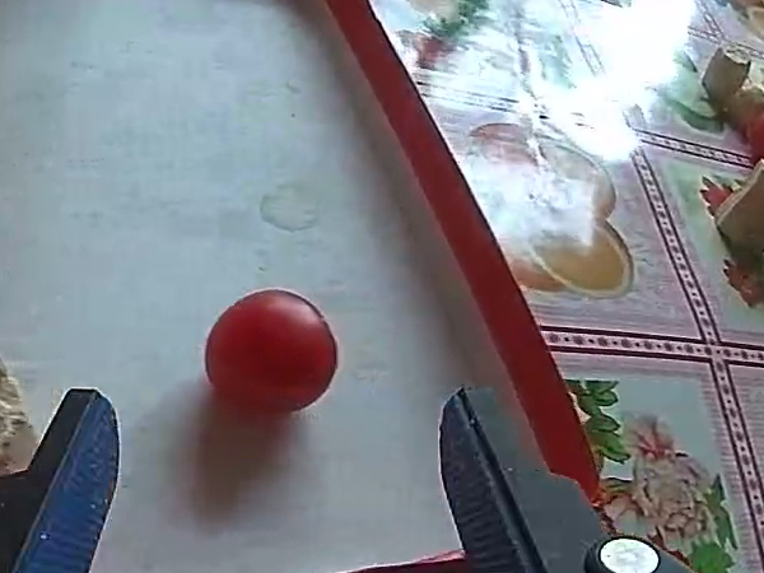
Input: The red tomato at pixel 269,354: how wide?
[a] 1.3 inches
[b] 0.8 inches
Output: [a]
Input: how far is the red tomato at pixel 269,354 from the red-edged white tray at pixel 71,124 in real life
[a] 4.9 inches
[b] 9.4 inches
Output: [a]
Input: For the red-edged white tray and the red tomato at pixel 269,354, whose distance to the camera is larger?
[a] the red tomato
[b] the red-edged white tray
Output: [b]
